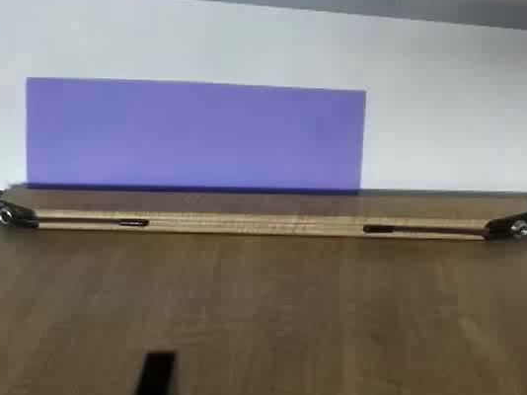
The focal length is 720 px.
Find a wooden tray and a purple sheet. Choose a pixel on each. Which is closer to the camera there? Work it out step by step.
Wooden tray: pixel (379, 351), depth ≈ 39.6 cm
Purple sheet: pixel (120, 133), depth ≈ 55.4 cm
Compare the depths: 39.6 < 55.4
Closer: wooden tray
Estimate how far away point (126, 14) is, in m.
0.537
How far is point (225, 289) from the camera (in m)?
0.455
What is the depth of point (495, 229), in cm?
50.1
